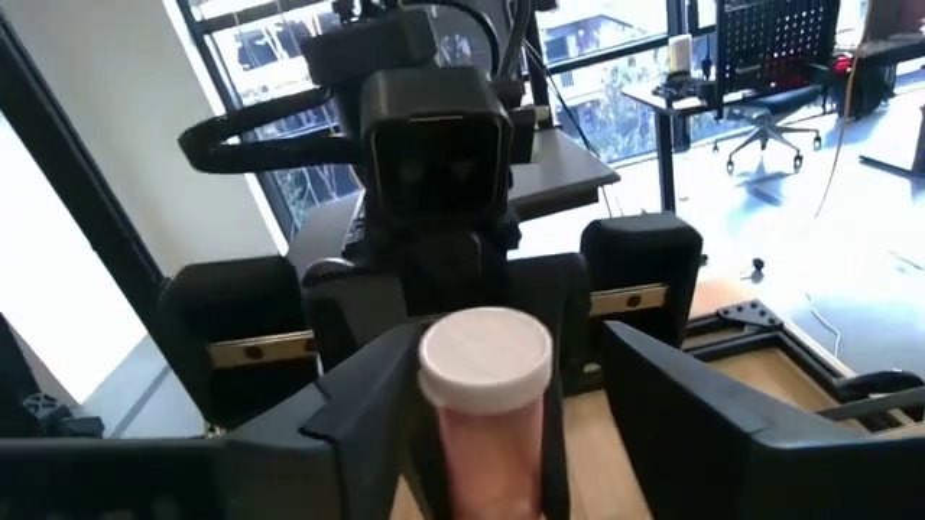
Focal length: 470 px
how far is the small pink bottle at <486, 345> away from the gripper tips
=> 13 mm
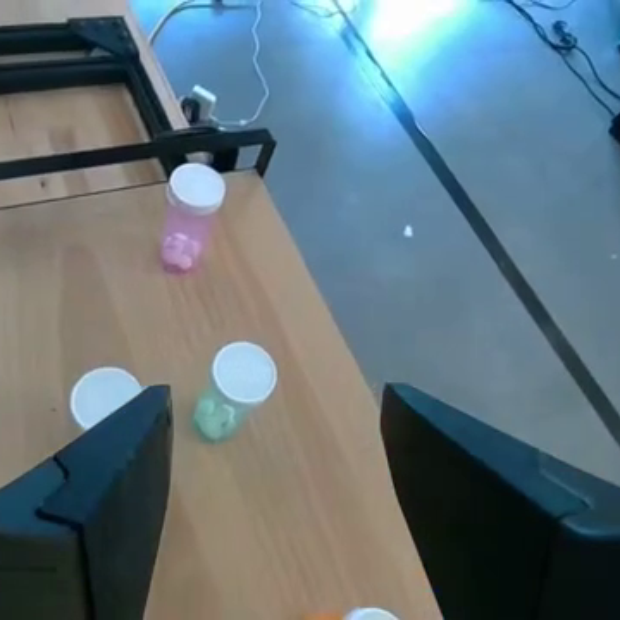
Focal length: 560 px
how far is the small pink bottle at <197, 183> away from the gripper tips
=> 176 mm
